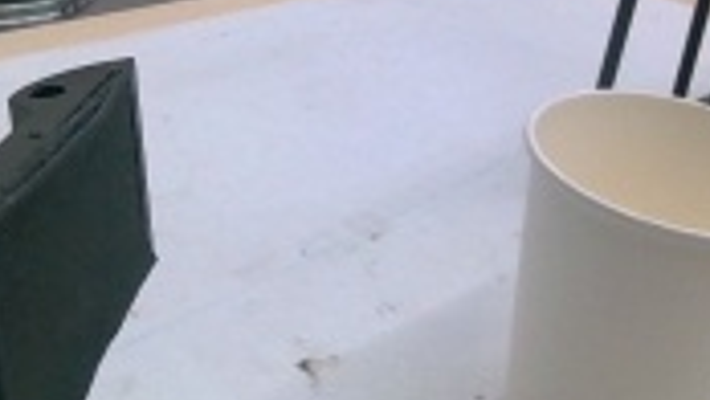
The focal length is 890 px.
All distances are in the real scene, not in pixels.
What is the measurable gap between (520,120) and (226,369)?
22.7 centimetres

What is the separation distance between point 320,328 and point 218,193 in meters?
0.085

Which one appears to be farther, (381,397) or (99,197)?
(381,397)

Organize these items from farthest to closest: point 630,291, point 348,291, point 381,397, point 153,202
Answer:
point 153,202, point 348,291, point 381,397, point 630,291

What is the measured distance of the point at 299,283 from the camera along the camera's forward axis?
30.5cm

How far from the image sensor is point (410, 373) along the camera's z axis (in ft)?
0.896

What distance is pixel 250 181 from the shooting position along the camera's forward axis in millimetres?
358

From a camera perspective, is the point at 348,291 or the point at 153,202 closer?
the point at 348,291

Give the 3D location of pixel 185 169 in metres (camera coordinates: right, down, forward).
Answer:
(-0.068, -0.013, 0.360)

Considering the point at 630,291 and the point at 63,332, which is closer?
the point at 63,332

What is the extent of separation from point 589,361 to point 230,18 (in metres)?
0.353

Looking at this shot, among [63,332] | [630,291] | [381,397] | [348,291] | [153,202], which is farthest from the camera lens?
[153,202]

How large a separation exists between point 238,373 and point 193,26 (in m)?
0.275

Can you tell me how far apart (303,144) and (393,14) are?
19.1 cm

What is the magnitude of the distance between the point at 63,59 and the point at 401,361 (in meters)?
0.254

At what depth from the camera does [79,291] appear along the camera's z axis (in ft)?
0.270

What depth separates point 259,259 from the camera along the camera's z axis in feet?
1.030

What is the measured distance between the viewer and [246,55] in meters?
0.467

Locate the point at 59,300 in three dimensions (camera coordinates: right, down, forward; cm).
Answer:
(-2.5, 0.8, 7.8)

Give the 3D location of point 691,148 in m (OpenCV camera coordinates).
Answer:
(0.093, -0.014, 0.242)

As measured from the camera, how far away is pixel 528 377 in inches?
9.27

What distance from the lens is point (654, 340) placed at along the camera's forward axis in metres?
0.204

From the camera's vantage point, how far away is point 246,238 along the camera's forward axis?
1.064ft
